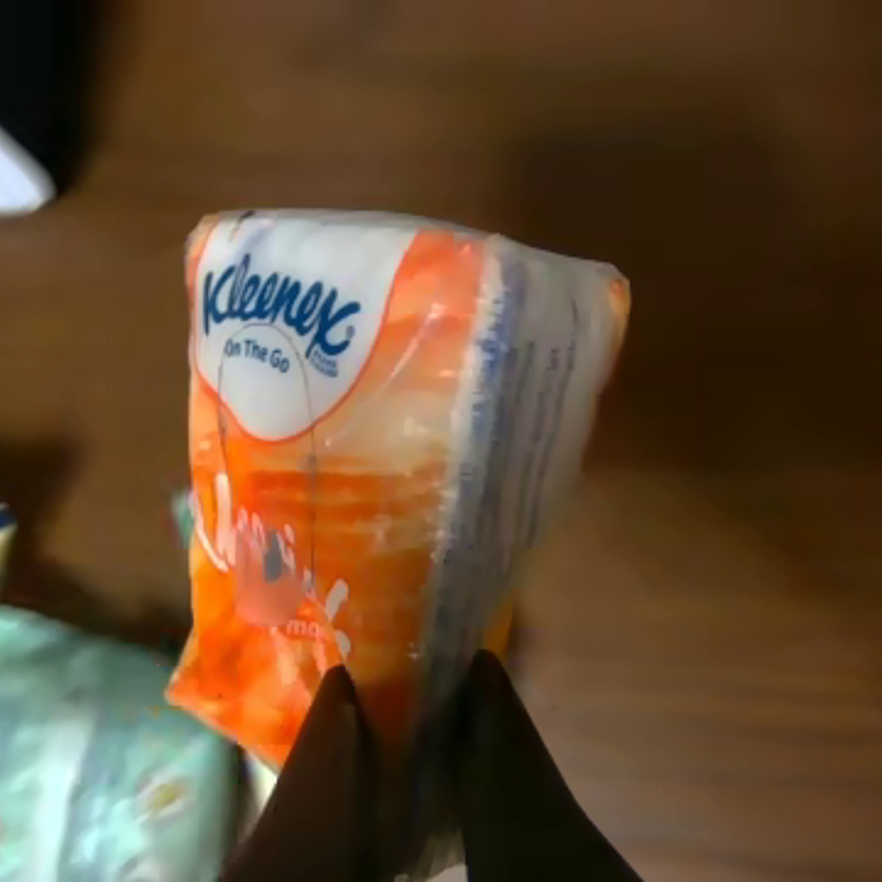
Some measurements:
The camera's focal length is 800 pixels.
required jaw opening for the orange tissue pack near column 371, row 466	1.7 inches
